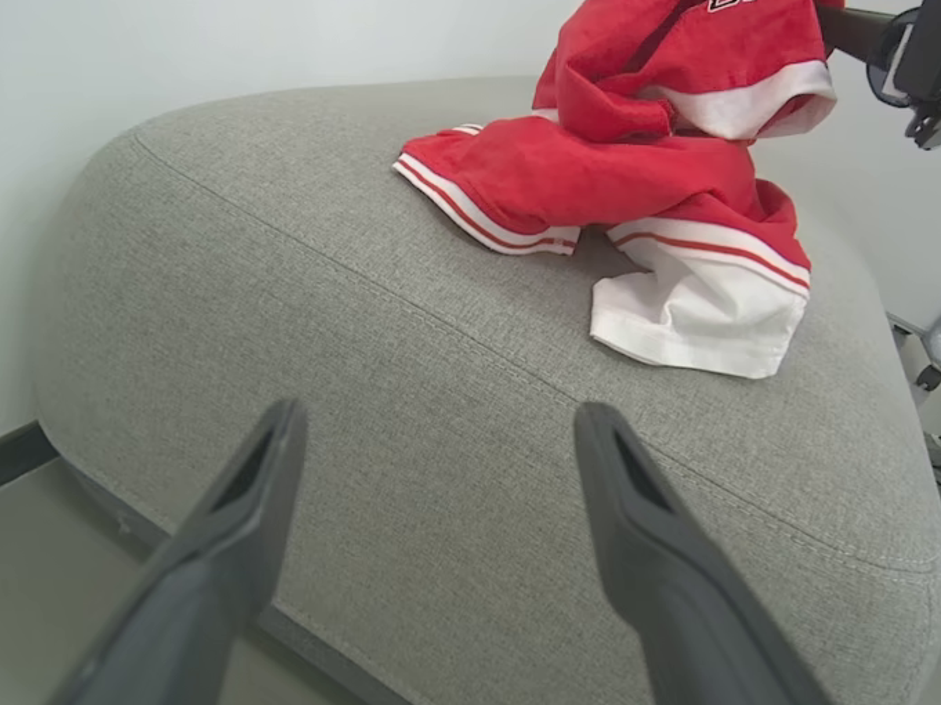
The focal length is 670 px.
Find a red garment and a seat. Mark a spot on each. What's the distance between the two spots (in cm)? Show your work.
Red garment: at (643, 177), depth ≈ 32.4 cm
Seat: at (409, 451), depth ≈ 34.2 cm
Difference in the image plane ≈ 17.6 cm
Depth difference = 34.2 − 32.4 = 1.8 cm
Total distance = √(difference in the image plane² + depth difference²) = √(17.6² + 1.8²) = 17.7 cm
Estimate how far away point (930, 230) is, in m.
1.547
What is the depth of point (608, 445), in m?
0.102
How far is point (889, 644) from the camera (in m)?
0.308
